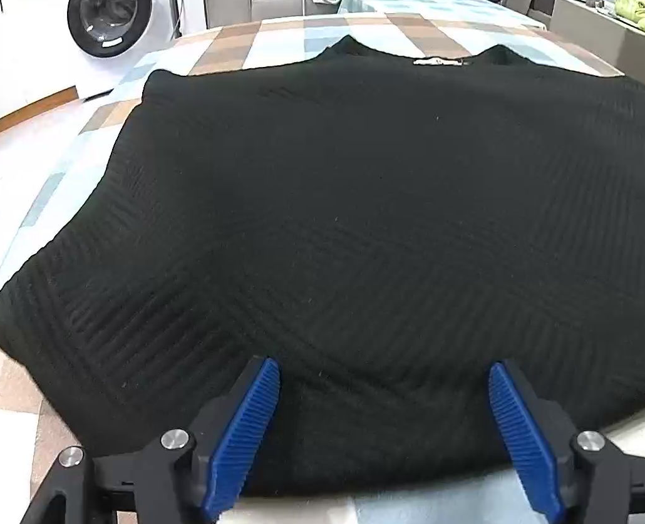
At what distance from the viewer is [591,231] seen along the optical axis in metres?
0.170

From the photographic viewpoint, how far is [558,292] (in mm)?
146

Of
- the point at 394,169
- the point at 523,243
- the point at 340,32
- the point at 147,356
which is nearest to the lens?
the point at 147,356

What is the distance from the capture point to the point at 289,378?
0.135 metres

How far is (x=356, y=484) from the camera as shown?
0.114 meters

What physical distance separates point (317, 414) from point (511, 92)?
1.007ft

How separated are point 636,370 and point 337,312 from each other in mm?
127

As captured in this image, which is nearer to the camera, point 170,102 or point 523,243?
point 523,243

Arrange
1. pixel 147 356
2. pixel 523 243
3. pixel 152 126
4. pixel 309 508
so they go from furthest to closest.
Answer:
1. pixel 152 126
2. pixel 523 243
3. pixel 147 356
4. pixel 309 508

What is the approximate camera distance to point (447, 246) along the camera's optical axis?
6.73 inches

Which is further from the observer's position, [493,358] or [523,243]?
[523,243]

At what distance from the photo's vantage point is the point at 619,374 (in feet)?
0.377

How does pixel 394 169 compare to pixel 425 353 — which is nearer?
pixel 425 353

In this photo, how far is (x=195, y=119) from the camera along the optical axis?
269 millimetres

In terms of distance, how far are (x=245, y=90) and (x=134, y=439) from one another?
0.270 m

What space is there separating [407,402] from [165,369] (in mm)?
92

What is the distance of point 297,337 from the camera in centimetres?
14.3

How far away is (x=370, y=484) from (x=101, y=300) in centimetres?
13.6

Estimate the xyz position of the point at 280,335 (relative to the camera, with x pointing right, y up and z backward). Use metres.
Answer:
(-0.016, -0.027, -0.144)

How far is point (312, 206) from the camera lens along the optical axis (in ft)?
0.642

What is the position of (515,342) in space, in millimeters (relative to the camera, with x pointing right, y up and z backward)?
(73, -31, -133)

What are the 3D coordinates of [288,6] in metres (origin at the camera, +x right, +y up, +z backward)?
(-0.192, 1.126, -1.451)

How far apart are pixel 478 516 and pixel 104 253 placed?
8.05 inches
